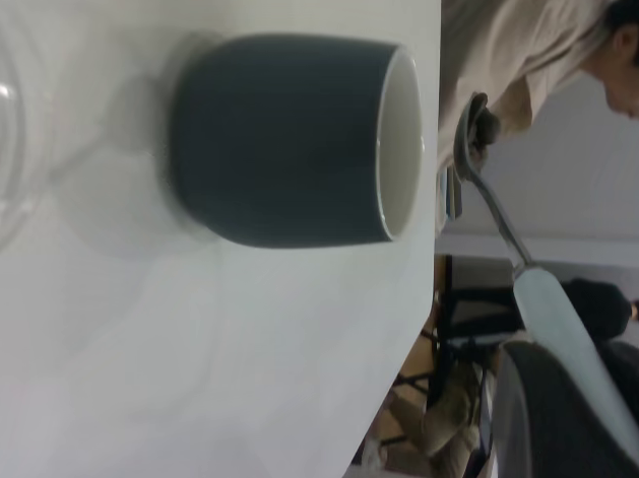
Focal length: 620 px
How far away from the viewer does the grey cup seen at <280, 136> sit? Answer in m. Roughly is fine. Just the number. 0.23
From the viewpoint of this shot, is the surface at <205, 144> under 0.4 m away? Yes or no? Yes
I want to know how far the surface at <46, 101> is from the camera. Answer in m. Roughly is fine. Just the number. 0.21
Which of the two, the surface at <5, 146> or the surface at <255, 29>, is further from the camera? surface at <255, 29>
